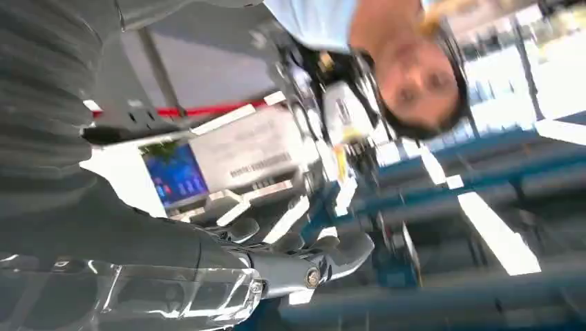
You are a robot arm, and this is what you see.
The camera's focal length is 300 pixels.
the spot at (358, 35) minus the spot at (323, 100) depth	-1.2 m
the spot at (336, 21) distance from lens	0.7 m
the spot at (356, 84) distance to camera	1.9 m
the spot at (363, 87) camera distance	1.9 m
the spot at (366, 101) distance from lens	1.9 m
